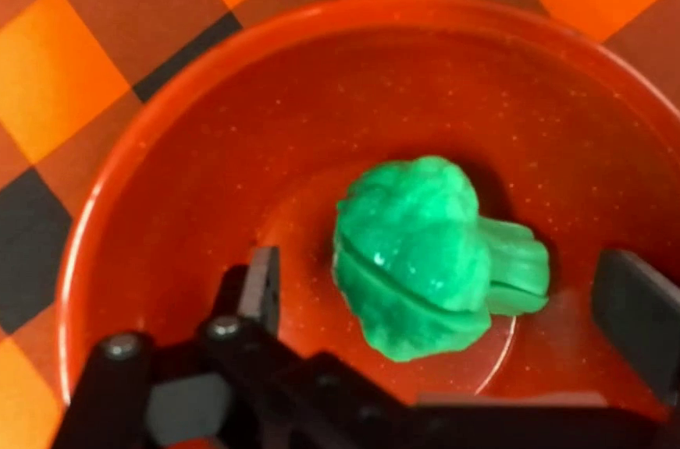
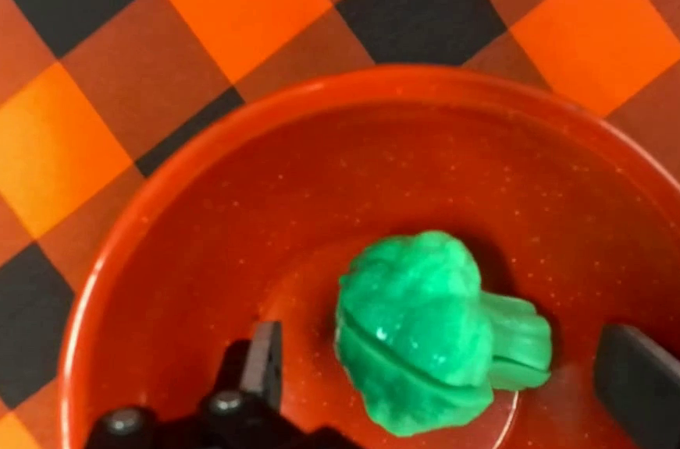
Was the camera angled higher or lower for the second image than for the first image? Higher.
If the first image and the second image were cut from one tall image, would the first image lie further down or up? Down.
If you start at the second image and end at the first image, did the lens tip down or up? Down.
